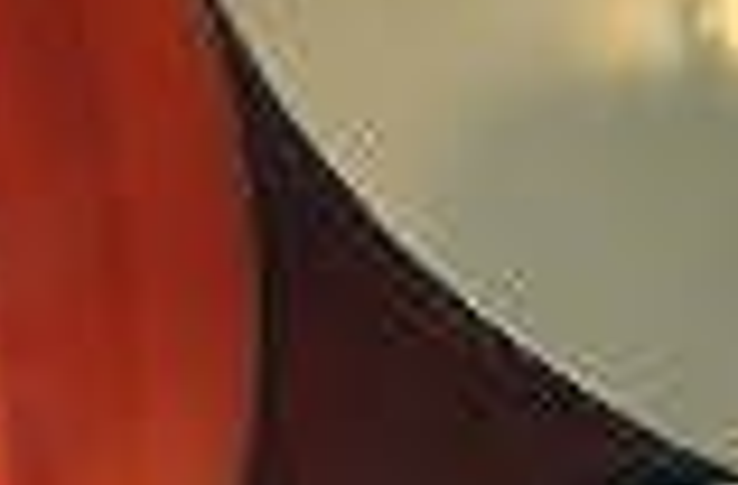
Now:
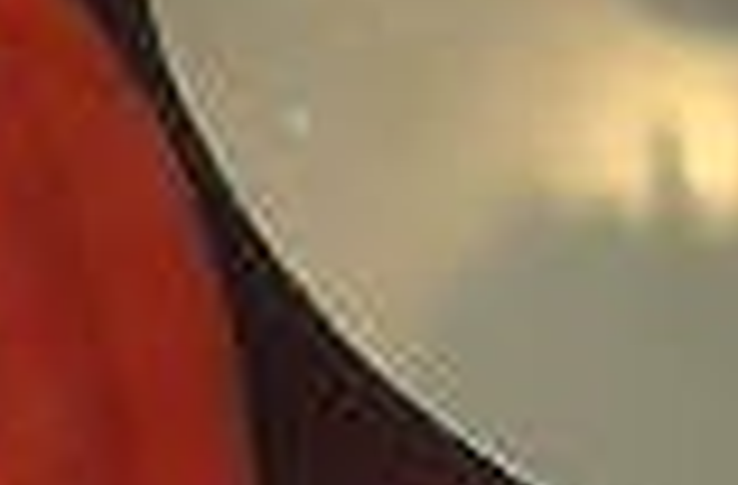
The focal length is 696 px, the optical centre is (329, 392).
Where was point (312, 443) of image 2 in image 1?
[308, 286]
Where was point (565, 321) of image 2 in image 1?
[556, 168]
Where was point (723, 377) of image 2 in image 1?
[715, 246]
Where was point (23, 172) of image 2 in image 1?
out of view
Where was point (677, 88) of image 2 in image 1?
out of view
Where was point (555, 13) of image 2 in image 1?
out of view
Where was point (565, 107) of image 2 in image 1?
out of view
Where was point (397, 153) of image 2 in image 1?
out of view
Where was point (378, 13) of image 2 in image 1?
out of view
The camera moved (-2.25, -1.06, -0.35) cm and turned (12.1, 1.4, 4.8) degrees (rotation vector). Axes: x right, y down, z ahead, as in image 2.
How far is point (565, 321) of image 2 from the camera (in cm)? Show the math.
Match in image 1: (556, 168)
Lens distortion: too large to triangulate
Estimated depth ≈ 31.3 cm
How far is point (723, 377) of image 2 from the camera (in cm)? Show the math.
Match in image 1: (715, 246)
Lens distortion: too large to triangulate
Estimated depth ≈ 29.1 cm
